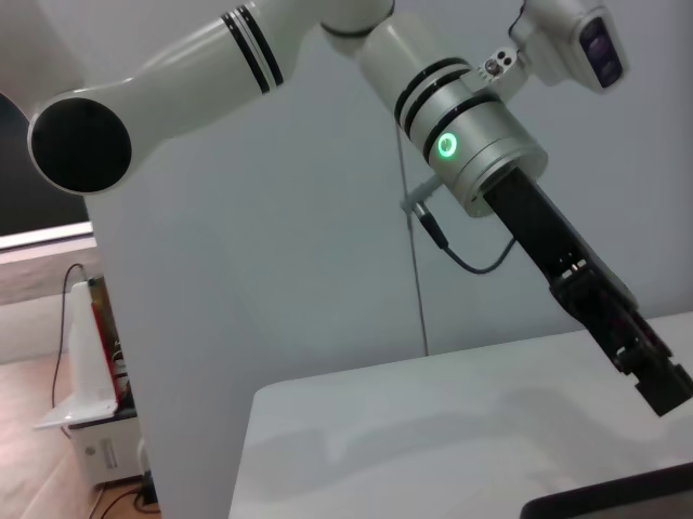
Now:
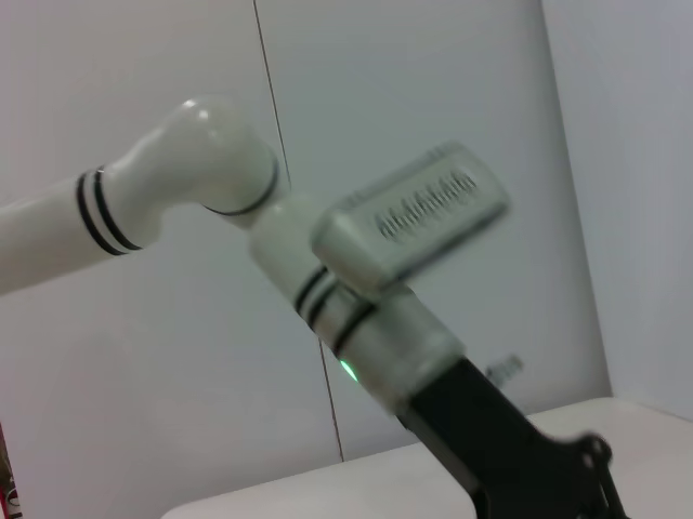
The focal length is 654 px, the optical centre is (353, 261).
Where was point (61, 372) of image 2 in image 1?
[163, 253]
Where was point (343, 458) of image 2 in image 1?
[428, 353]
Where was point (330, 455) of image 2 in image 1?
[415, 349]
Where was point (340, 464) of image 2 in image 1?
[424, 358]
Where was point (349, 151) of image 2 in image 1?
[454, 37]
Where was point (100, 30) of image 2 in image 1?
out of view
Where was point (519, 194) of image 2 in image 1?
[639, 88]
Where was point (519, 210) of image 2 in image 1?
[637, 107]
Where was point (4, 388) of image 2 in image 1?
[112, 265]
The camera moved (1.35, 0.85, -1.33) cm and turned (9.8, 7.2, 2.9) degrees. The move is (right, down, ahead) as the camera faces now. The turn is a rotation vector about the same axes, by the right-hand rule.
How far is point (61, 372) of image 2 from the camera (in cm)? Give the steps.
Match in image 1: (163, 253)
Lens distortion: small
With the camera's turn undone = (163, 253) rotated by (-9.8, -7.2, -2.9) degrees = (69, 381)
Disparity in y = 381 - 372 = 9 px, too small to triangulate
Depth by eye: about 77.2 cm
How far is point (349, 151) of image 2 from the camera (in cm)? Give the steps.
Match in image 1: (454, 37)
Lens distortion: small
With the camera's turn undone = (454, 37) rotated by (-9.8, -7.2, -2.9) degrees = (360, 155)
Disparity in x = 360 - 349 = 11 px
Pixels from centre = 360 - 353 = 7 px
Depth = (focal length * move right - pixels from centre * move ahead) / disparity = (654 * 1.35 - 7 * (-1.33)) / 11 = (882.9 - (-9.31)) / 11 = 892.21 / 11 = 81.1 cm
